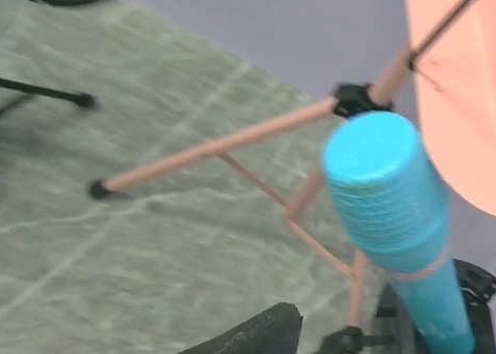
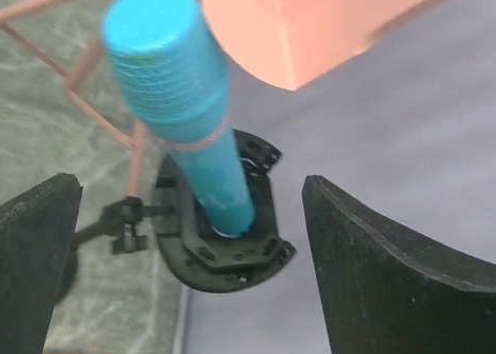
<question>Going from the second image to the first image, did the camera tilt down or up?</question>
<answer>up</answer>
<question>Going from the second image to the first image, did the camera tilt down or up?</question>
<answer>up</answer>
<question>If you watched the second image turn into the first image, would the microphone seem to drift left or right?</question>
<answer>right</answer>
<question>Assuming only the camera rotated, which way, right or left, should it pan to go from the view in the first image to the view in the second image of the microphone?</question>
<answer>right</answer>
